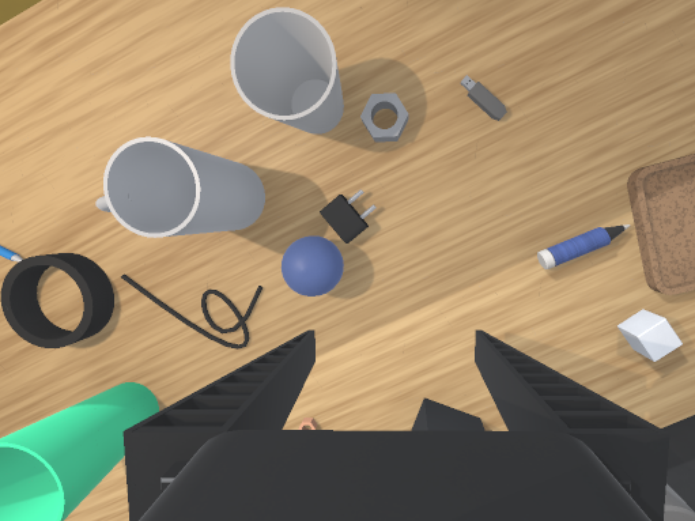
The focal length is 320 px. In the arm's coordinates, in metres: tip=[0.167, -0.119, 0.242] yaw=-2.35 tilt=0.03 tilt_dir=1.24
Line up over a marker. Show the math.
Marker: pixel (578, 245)
Where the gripper would land: (399, 280)
Offset right in the image: about 0.169 m
Offset up in the image: about 0.039 m
Image right, in the arm's axes = (cos(yaw), sin(yaw)) = (cos(-2.35), sin(-2.35)) = (-0.703, -0.711)
Image up, in the arm's axes = (-sin(yaw), cos(yaw)) = (0.711, -0.703)
Move = offset right * image right + offset up * image up = 0.169 * (-0.703, -0.711) + 0.039 * (0.711, -0.703) = (-0.091, -0.148) m
Target = tip + move = (0.167, -0.119) + (-0.091, -0.148) = (0.076, -0.267) m
Distance to move = sqrt((-0.091)^2 + (-0.148)^2) = 0.174 m
Lined up already (within 0.02 m)? 0.174 >= 0.02, so no
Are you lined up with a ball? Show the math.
Ball: pixel (312, 265)
Where the gripper would land: (399, 280)
Offset right in the image: about -0.074 m
Offset up in the image: about 0.024 m
Image right, in the arm's axes = (cos(yaw), sin(yaw)) = (cos(-2.35), sin(-2.35)) = (-0.703, -0.711)
Image up, in the arm's axes = (-sin(yaw), cos(yaw)) = (0.711, -0.703)
Move = offset right * image right + offset up * image up = -0.074 * (-0.703, -0.711) + 0.024 * (0.711, -0.703) = (0.069, 0.036) m
Target = tip + move = (0.167, -0.119) + (0.069, 0.036) = (0.236, -0.083) m
Distance to move = sqrt(0.069^2 + 0.036^2) = 0.078 m
Lined up (within 0.02 m)? 0.078 >= 0.02, so no
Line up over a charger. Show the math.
Charger: pixel (346, 216)
Where the gripper would land: (399, 280)
Offset right in the image: about -0.051 m
Offset up in the image: about 0.065 m
Image right, in the arm's axes = (cos(yaw), sin(yaw)) = (cos(-2.35), sin(-2.35)) = (-0.703, -0.711)
Image up, in the arm's axes = (-sin(yaw), cos(yaw)) = (0.711, -0.703)
Move = offset right * image right + offset up * image up = -0.051 * (-0.703, -0.711) + 0.065 * (0.711, -0.703) = (0.082, -0.009) m
Target = tip + move = (0.167, -0.119) + (0.082, -0.009) = (0.249, -0.128) m
Distance to move = sqrt(0.082^2 + (-0.009)^2) = 0.082 m
Lined up already (within 0.02 m)? 0.082 >= 0.02, so no
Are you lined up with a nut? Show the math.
Nut: pixel (385, 104)
Where the gripper would land: (399, 280)
Offset right in the image: about -0.014 m
Offset up in the image: about 0.171 m
Image right, in the arm's axes = (cos(yaw), sin(yaw)) = (cos(-2.35), sin(-2.35)) = (-0.703, -0.711)
Image up, in the arm's axes = (-sin(yaw), cos(yaw)) = (0.711, -0.703)
Move = offset right * image right + offset up * image up = -0.014 * (-0.703, -0.711) + 0.171 * (0.711, -0.703) = (0.131, -0.110) m
Target = tip + move = (0.167, -0.119) + (0.131, -0.110) = (0.298, -0.229) m
Distance to move = sqrt(0.131^2 + (-0.110)^2) = 0.171 m
Lined up (within 0.02 m)? 0.171 >= 0.02, so no
